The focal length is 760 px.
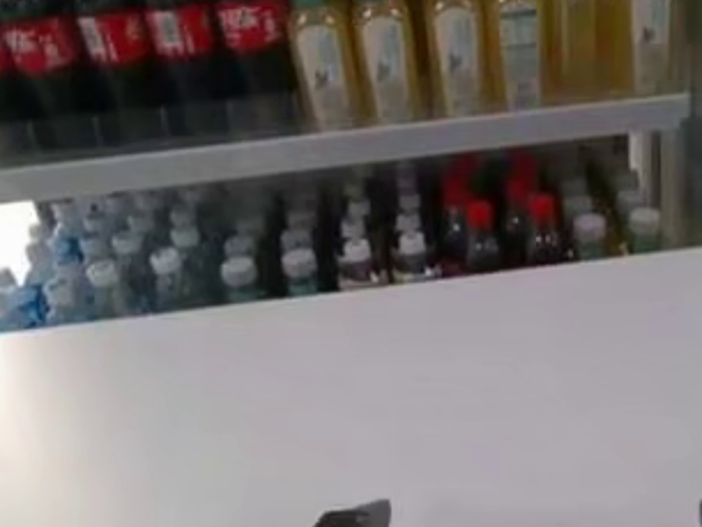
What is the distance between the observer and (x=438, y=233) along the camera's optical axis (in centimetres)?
100.3

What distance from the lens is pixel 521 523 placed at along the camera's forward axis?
0.226 m

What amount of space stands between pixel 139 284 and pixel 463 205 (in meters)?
0.409

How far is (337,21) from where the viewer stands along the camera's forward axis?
0.851 m

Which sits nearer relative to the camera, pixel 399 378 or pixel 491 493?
pixel 491 493

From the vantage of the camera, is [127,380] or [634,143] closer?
[127,380]

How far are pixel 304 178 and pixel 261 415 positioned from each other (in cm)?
89.1

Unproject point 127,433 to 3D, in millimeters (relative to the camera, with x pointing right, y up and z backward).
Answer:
(-83, -65, -304)

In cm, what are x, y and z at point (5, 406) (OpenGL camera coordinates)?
(-13.8, -5.9, -33.7)

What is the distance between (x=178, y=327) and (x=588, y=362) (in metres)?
0.193

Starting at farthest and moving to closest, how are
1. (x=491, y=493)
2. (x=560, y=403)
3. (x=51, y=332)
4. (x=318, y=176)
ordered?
1. (x=318, y=176)
2. (x=51, y=332)
3. (x=560, y=403)
4. (x=491, y=493)

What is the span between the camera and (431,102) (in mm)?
887

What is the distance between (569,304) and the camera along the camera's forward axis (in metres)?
0.335

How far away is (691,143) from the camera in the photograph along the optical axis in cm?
84.1

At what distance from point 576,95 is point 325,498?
2.369 ft

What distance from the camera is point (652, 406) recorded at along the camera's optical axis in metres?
0.262

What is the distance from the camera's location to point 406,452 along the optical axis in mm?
266

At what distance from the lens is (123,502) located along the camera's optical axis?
26.9 centimetres

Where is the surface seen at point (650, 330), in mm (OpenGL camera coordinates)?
(127, -28, -304)

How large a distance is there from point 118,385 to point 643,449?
21.7cm

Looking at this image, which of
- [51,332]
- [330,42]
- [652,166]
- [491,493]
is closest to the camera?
[491,493]

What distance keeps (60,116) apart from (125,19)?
13.3cm

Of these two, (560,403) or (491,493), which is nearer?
(491,493)
